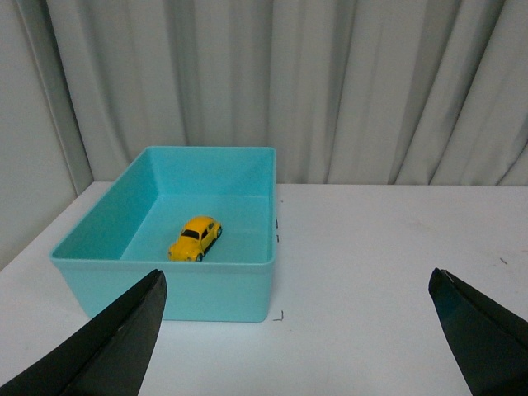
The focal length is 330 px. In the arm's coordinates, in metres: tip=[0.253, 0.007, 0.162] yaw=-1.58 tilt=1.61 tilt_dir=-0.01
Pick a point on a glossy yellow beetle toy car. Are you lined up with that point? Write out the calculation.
Glossy yellow beetle toy car: pixel (202, 230)
Going straight down, the gripper lands: below the picture
Gap right in the picture ≈ -0.090 m
Gap up in the picture ≈ 0.308 m
Picture right, in the arm's axes = (cos(yaw), sin(yaw)) = (cos(-1.58), sin(-1.58)) = (-0.009, -1.000)
Picture up, in the arm's axes = (-sin(yaw), cos(yaw)) = (1.000, -0.009)
Move = gap right · picture right + gap up · picture up = -0.090 · (-0.009, -1.000) + 0.308 · (1.000, -0.009) = (0.309, 0.087) m
Goal = tip + move = (0.253, 0.007) + (0.309, 0.087) = (0.562, 0.094) m
Length of the move = √(0.309² + 0.087²) = 0.321 m
Lined up (within 0.02 m)? 0.321 ≥ 0.02, so no
